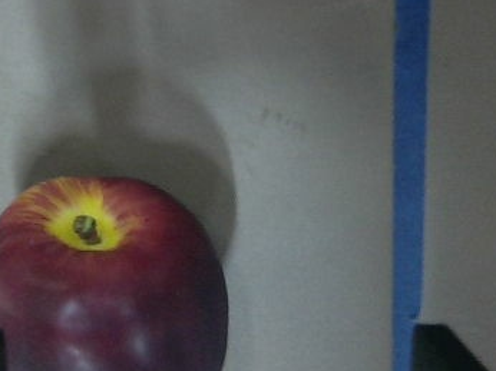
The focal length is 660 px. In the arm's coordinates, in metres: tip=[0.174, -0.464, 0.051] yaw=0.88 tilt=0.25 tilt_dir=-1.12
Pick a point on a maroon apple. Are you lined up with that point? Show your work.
Maroon apple: pixel (95, 308)
Where the gripper would land: (208, 259)
Offset right in the image ≈ -0.028 m
Offset up in the image ≈ 0.000 m
Image right, in the arm's axes = (cos(yaw), sin(yaw)) = (cos(0.88), sin(0.88)) = (0.637, 0.771)
Image up, in the arm's axes = (-sin(yaw), cos(yaw)) = (-0.771, 0.637)
Move = offset right × image right + offset up × image up = -0.028 × (0.637, 0.771) + 0.000 × (-0.771, 0.637) = (-0.018, -0.022) m
Target = tip + move = (0.174, -0.464) + (-0.018, -0.022) = (0.156, -0.486) m
Length of the move = √((-0.018)² + (-0.022)²) = 0.028 m
Lined up (within 0.02 m)? 0.028 ≥ 0.02, so no
